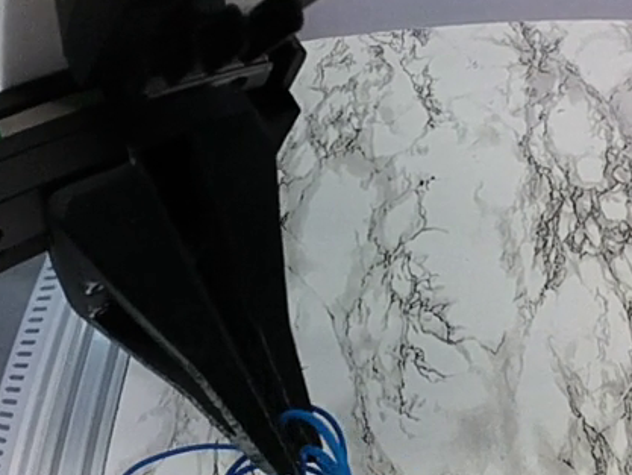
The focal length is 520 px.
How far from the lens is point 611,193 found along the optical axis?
0.361 metres

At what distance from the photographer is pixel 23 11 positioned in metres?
0.075

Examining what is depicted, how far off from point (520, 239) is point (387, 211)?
10.3 centimetres

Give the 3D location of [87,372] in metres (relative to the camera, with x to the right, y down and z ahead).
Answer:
(-0.175, 0.101, 0.364)

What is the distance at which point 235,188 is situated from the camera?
0.112 meters

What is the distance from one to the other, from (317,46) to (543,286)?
386 mm

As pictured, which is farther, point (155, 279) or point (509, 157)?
point (509, 157)

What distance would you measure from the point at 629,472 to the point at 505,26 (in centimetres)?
47.7

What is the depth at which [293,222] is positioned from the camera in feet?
1.349

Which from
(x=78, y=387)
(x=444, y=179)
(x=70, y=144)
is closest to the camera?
(x=70, y=144)

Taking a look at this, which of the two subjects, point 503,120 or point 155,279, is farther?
point 503,120

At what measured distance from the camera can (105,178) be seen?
97 millimetres

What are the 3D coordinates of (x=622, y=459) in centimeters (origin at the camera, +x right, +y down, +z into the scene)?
(17.3, 12.7, 24.5)

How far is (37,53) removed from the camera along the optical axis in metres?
0.091

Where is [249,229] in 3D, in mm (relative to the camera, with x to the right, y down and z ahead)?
(-14, -2, 113)

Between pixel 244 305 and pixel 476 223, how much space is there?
29.3 centimetres

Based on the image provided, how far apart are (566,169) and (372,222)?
0.538 feet

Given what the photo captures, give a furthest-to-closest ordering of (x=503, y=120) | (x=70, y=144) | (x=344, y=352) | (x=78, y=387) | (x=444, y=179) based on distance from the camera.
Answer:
(x=503, y=120) > (x=444, y=179) > (x=78, y=387) > (x=344, y=352) > (x=70, y=144)

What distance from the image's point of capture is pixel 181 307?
10.3 cm

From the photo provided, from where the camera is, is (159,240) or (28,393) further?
(28,393)

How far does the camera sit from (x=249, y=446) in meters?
0.115

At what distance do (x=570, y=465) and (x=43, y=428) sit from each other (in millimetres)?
360

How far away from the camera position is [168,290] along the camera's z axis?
0.102 meters
